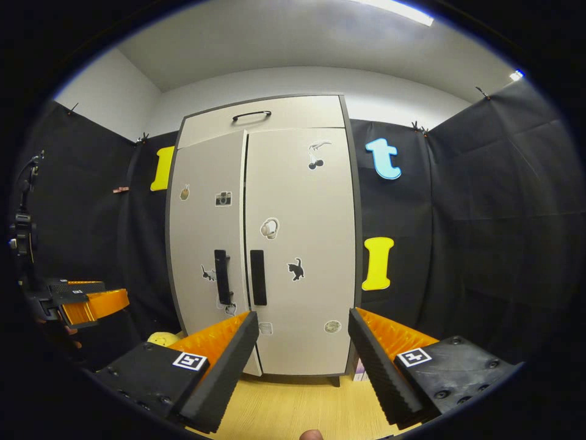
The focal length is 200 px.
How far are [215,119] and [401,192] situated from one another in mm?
1007

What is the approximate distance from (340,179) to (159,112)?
1.414 meters

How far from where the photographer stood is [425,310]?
88.3 centimetres

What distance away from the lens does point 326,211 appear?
0.437 meters

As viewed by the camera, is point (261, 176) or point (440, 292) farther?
point (440, 292)

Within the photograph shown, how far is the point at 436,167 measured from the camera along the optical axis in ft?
3.100

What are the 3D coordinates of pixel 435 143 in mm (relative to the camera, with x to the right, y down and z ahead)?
(912, -567, 927)

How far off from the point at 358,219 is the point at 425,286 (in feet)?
3.077

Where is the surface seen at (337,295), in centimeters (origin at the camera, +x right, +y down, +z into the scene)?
(10.4, 20.2, 42.3)

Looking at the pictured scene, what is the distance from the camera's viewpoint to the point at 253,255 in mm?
415

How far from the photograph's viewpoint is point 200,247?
0.432m

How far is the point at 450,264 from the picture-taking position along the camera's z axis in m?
0.778

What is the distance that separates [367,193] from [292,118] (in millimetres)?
676

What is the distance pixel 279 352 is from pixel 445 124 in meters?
1.486

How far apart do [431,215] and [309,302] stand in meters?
1.000

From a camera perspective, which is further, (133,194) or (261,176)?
(133,194)

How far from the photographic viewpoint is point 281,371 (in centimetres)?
41.1

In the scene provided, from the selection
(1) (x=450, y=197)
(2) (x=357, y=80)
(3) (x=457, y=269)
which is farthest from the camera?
(2) (x=357, y=80)

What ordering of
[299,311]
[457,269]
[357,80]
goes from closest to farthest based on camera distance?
[299,311] → [457,269] → [357,80]

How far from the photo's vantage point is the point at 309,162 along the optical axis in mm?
448

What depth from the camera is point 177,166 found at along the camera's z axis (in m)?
0.478

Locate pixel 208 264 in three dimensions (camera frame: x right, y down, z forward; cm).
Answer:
(-20.2, 12.0, 42.4)
